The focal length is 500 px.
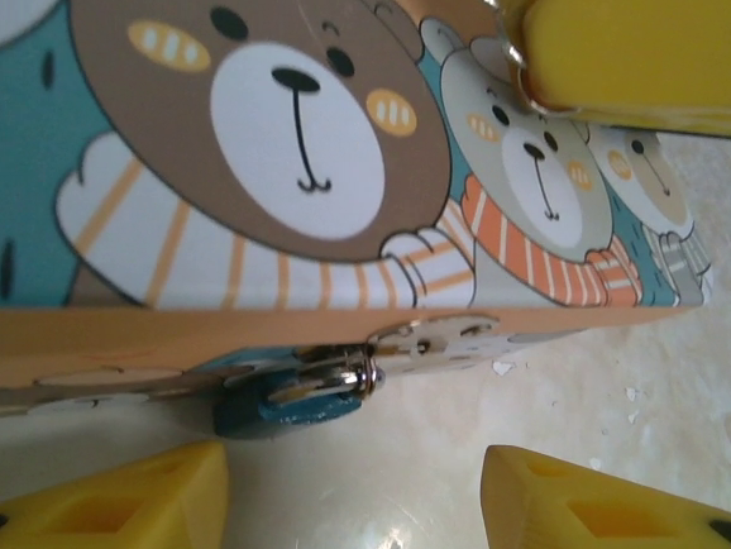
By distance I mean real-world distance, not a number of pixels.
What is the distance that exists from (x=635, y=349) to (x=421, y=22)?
0.204 m

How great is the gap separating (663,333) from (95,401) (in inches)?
10.24

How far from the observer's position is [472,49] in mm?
89

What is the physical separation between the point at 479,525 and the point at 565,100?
0.390 ft

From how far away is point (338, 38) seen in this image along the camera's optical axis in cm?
6.7

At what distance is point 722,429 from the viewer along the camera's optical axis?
253 millimetres

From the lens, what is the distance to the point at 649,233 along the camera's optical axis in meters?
0.107

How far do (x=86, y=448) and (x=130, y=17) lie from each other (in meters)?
0.082

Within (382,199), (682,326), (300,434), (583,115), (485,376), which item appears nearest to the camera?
(382,199)

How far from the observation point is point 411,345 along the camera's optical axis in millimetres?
83

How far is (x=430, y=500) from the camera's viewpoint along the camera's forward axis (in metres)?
0.137

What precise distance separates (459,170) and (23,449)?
92 mm

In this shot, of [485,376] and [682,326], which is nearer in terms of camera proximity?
[485,376]

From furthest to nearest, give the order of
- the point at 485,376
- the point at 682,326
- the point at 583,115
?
the point at 682,326, the point at 485,376, the point at 583,115

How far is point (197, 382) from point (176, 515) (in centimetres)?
2.5

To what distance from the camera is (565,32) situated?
0.250 ft

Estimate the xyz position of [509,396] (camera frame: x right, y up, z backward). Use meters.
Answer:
(0.049, -0.042, -0.171)

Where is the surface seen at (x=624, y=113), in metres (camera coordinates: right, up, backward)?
(0.041, 0.025, -0.080)

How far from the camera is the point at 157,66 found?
0.049m

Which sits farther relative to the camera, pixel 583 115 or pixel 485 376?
pixel 485 376

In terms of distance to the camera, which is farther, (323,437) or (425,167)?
(323,437)

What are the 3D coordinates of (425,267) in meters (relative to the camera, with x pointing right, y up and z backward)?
(0.007, 0.001, -0.062)

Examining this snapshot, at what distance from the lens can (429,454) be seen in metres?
0.142
